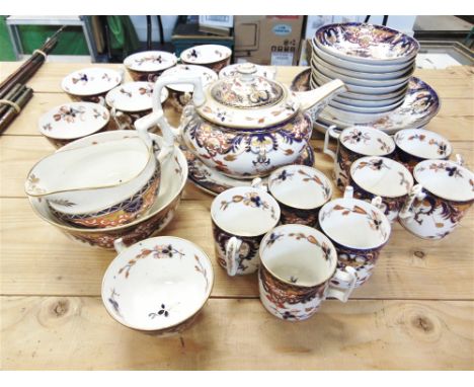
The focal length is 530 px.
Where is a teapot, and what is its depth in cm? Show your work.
Position in the image: (243, 122)
Endpoints: (136, 122), (344, 89)
Apparent span = √((344 - 136)² + (122 - 89)²) = 211 px
Real span ≈ 22.5 cm
Depth = focal length × real span / apparent span = 530 × 22.5 / 211 = 56.5 cm
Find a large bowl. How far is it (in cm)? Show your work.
Position in the image: (141, 224)
Endpoints: (58, 228), (185, 177)
Apparent span = √((185 - 58)² + (228 - 177)²) = 137 px
Real span ≈ 13.6 cm
Depth = focal length × real span / apparent span = 530 × 13.6 / 137 = 52.6 cm
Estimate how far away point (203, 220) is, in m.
0.592
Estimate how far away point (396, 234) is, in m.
0.580
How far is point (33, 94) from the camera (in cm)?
81.0
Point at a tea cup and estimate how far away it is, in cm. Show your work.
Position in the image: (356, 233)
Endpoints: (347, 185), (363, 283)
Apparent span = √((363 - 347)² + (283 - 185)²) = 99 px
Real span ≈ 10.0 cm
Depth = focal length × real span / apparent span = 530 × 10.0 / 99 = 53.5 cm
